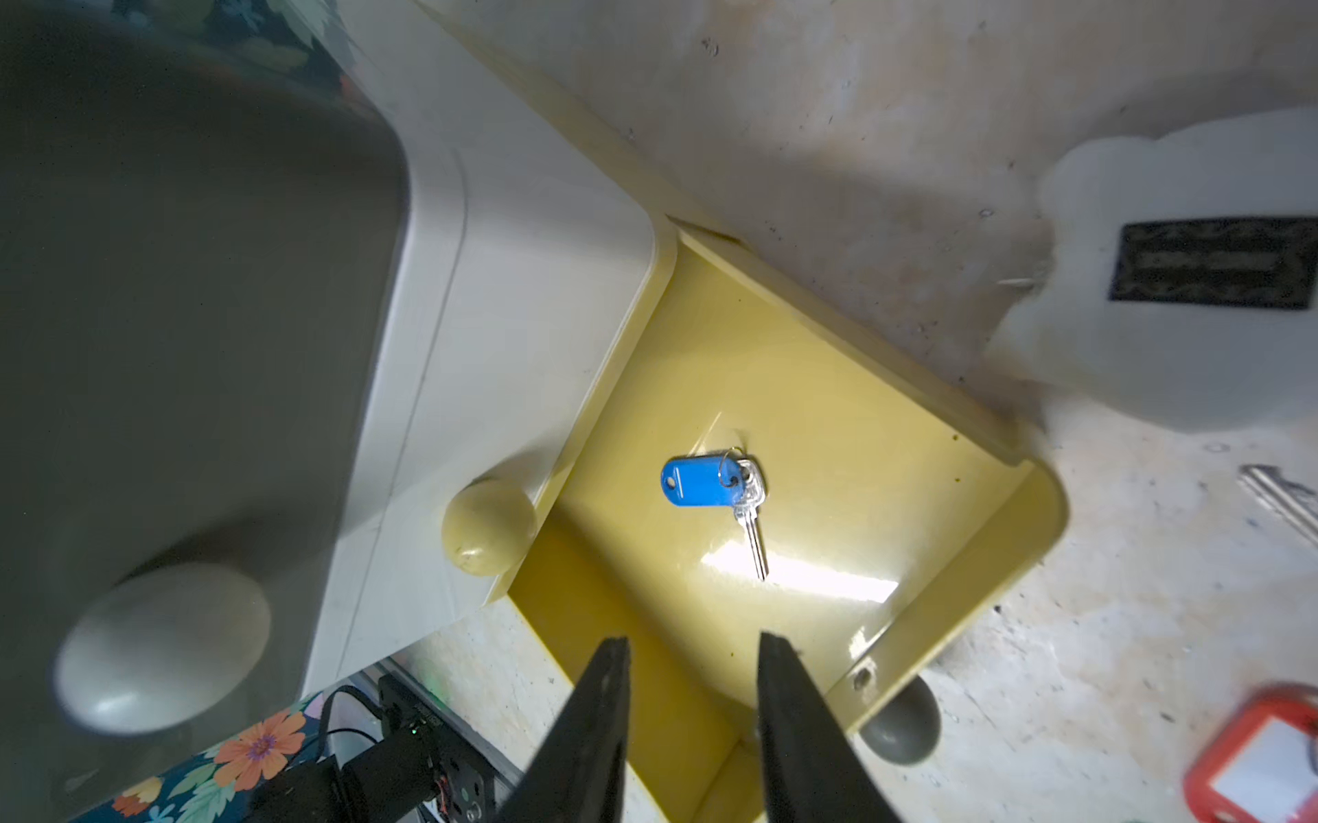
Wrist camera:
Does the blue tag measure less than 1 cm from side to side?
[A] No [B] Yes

A

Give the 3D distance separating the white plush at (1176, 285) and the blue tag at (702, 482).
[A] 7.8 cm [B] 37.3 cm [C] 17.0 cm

C

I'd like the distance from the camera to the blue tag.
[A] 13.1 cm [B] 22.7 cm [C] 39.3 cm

B

